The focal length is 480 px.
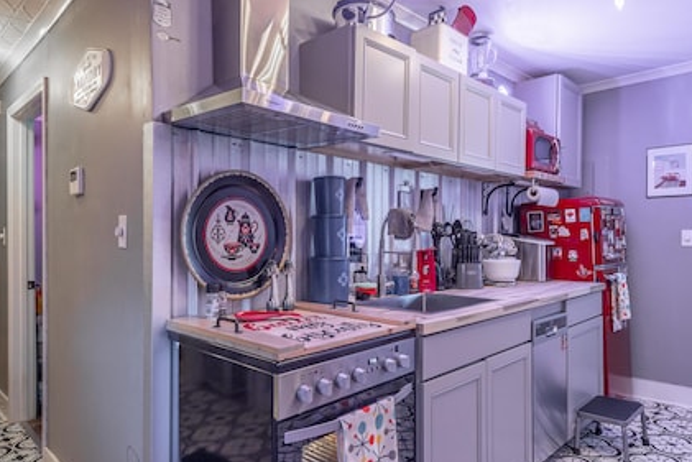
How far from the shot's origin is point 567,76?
3887 mm

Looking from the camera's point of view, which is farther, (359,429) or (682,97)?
(682,97)

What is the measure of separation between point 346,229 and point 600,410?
1.88 m

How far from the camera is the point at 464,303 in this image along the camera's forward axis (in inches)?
97.0

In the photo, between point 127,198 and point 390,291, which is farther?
point 390,291

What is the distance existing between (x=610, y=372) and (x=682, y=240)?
44.7 inches

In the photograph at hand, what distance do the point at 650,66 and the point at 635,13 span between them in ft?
3.36

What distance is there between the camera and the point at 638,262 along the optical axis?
151 inches

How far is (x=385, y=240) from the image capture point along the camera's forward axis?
264 cm

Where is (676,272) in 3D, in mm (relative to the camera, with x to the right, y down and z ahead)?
(2510, 316, 3680)

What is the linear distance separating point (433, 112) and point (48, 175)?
2.06 meters

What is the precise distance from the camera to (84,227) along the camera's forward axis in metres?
2.13

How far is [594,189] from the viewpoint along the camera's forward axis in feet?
13.3

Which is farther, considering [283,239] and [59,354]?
[59,354]

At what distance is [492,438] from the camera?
6.69 ft

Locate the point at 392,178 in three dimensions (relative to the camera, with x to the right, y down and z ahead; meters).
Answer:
(0.26, -0.29, 2.71)

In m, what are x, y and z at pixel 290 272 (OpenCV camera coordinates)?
(-0.24, 0.18, 2.01)

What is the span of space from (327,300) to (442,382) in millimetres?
606

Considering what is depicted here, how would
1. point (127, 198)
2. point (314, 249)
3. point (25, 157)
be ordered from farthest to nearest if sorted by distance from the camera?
point (25, 157)
point (314, 249)
point (127, 198)

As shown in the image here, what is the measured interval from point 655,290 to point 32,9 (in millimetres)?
4559

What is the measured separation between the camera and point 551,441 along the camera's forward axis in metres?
2.53

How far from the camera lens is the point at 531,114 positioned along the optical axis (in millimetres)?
3749

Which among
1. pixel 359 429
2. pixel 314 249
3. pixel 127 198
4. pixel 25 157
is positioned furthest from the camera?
pixel 25 157
